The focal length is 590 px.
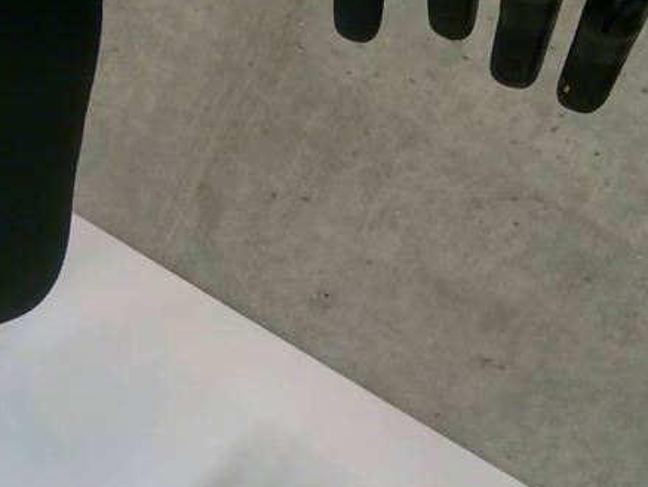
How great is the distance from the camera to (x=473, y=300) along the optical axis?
66.7 centimetres

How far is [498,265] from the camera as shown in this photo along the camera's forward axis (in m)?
0.653

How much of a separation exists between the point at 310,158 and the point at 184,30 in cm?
21.3

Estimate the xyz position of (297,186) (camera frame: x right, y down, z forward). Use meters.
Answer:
(-0.031, -0.067, 0.692)

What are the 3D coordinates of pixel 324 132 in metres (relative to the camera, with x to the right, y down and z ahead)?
(0.000, -0.127, 0.673)

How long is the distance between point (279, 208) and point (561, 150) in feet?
1.059

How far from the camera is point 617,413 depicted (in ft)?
2.140

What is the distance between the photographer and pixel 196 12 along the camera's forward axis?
0.683 m

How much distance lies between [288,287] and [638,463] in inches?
17.88

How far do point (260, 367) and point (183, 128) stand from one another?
0.301 meters

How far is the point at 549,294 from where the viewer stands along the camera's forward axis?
0.646 meters

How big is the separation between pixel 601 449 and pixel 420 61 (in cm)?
48.6

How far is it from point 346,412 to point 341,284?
0.147 metres

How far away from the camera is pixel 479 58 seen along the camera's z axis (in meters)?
0.617

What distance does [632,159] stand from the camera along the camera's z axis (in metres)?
0.600

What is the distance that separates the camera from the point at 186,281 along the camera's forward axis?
2.450ft

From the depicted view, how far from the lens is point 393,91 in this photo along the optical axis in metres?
0.645

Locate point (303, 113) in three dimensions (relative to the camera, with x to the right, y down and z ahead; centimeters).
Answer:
(-2.4, -14.9, 67.4)
